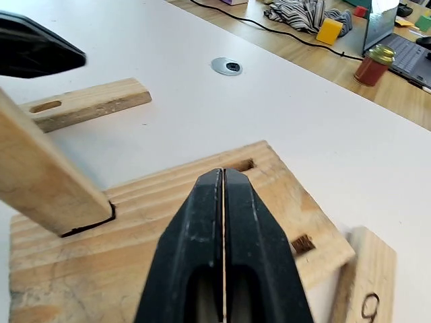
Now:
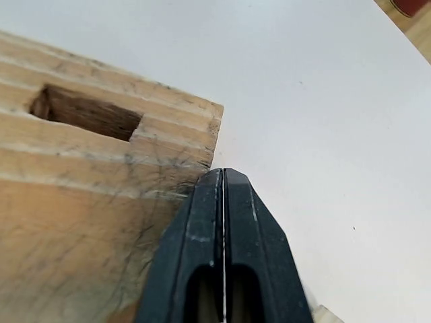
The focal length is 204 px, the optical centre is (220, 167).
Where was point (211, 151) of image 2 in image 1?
[312, 199]
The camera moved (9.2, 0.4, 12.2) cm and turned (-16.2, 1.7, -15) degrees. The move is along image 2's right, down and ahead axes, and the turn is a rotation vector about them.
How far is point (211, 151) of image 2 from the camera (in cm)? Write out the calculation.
Match in image 1: (312, 199)
Lens distortion: small
Corrected for the turn = (312, 199) rotated by (16.2, -1.7, 15) degrees = (300, 163)
Parallax in x = 300 - 211 = 89 px
Pixels from centre = 300 - 220 = 80 px
Depth = (focal length · move right - pixels from centre · move ahead) / parallax = (204 · 9.2 - 80 · 12.2) / 89 = (1876.8 - 976) / 89 = 900.8 / 89 = 10.1 cm
